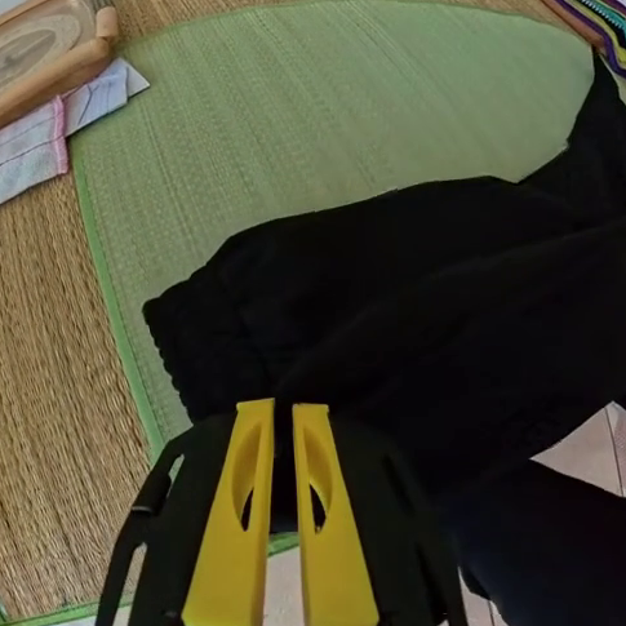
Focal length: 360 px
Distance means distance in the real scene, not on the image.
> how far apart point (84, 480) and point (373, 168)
The direct distance between point (84, 480) and point (373, 168) works out to 0.53 m.
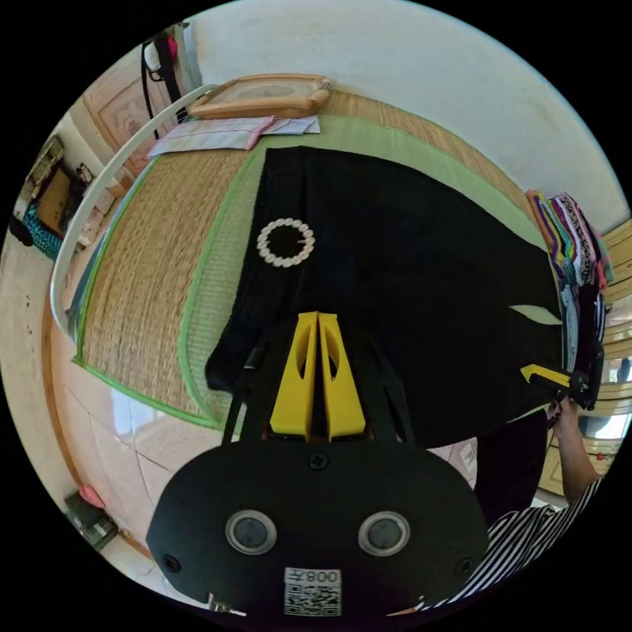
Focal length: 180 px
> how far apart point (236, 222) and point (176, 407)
The direct distance between point (236, 222) and point (176, 407) works out to 0.33 m.
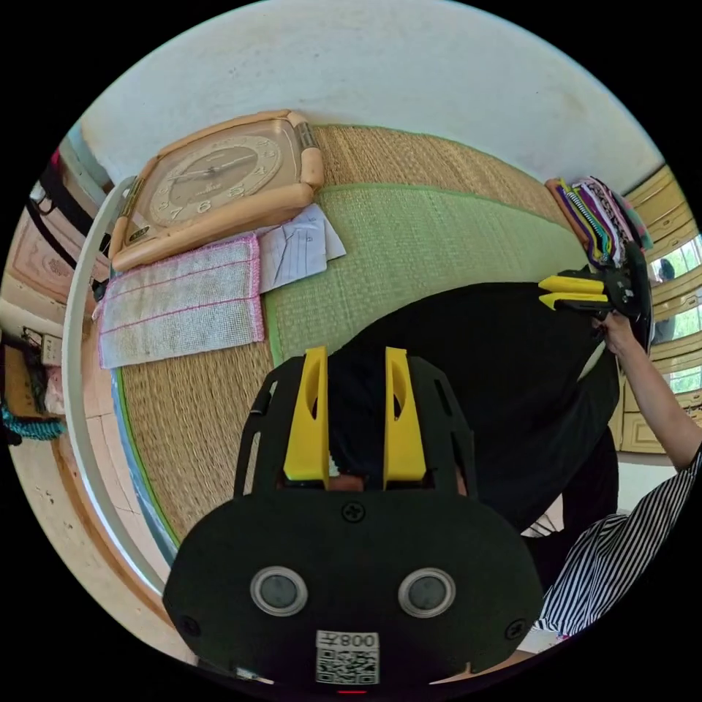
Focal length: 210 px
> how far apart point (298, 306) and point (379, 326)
The direct distance between point (298, 306) and point (379, 326) works out to 0.12 m.
